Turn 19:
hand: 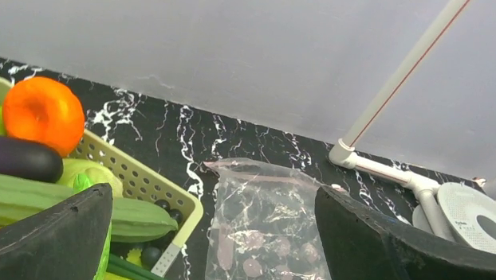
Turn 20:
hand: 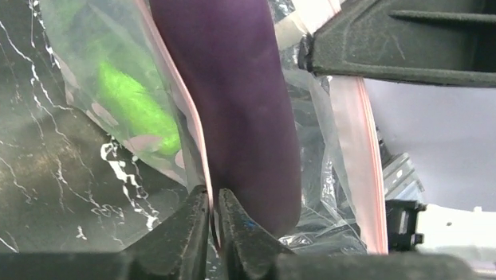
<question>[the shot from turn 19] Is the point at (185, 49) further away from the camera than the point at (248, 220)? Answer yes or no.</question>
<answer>yes</answer>
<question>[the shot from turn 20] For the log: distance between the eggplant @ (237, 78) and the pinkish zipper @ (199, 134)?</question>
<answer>Just about 2.9 cm.</answer>
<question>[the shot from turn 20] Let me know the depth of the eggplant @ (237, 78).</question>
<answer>Maybe 13.5 cm.</answer>
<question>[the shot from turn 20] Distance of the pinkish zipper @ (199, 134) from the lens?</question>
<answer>About 14.6 cm.</answer>
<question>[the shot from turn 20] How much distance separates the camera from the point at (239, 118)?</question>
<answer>Depth: 14.3 cm.</answer>
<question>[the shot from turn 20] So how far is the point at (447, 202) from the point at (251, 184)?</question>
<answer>Around 74.7 cm.</answer>
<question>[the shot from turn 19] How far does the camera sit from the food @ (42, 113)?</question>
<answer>About 31.8 cm from the camera.</answer>
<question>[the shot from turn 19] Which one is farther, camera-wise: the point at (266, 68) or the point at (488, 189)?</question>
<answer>The point at (488, 189) is further.</answer>
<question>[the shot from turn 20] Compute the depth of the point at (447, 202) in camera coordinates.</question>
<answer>About 76.3 cm.</answer>
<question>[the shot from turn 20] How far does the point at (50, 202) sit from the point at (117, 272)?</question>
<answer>About 37.8 cm, straight-line.</answer>
